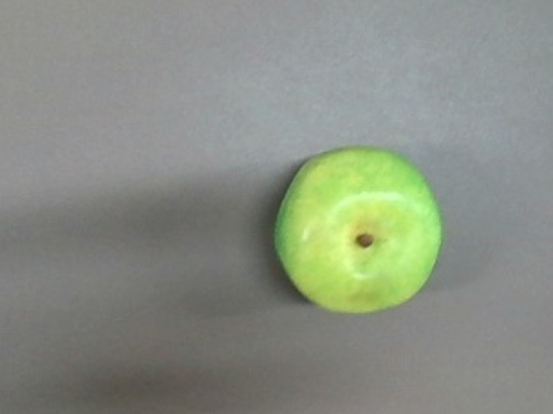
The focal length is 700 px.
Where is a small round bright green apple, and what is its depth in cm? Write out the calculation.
Location: (358, 219)
Opposite edges: (275, 229), (441, 229)
Apparent size = 441 − 275 = 166 px
Real size ≈ 7.7 cm
Distance from the camera = focal length × real size / apparent size = 700 × 7.7 / 166 = 32.5 cm
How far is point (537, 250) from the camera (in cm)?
38.3
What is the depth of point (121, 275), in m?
0.388
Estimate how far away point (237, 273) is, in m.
0.387
